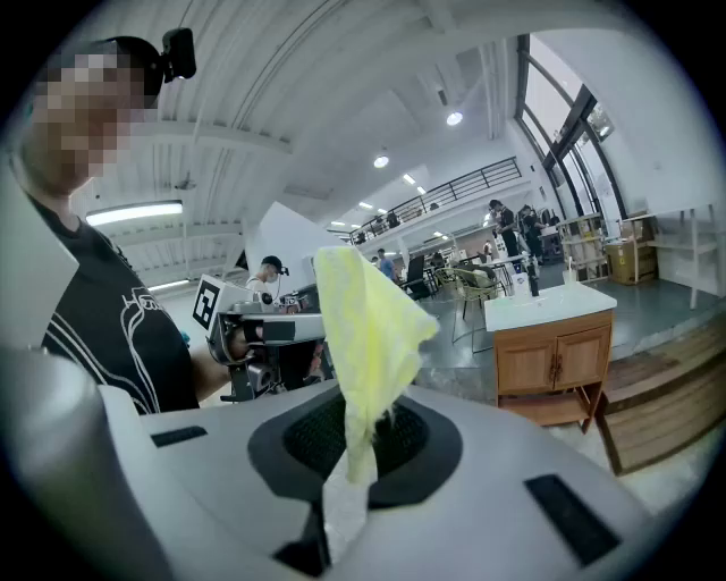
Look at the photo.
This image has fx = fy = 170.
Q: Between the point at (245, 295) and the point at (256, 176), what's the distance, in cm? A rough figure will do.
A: 254 centimeters
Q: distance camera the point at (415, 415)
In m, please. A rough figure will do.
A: 0.07 meters
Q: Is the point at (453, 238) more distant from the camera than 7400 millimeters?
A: no
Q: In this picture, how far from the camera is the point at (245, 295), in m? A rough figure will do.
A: 0.19 meters
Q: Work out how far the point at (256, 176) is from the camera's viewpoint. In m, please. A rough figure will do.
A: 1.78 meters
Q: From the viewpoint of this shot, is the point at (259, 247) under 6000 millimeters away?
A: yes
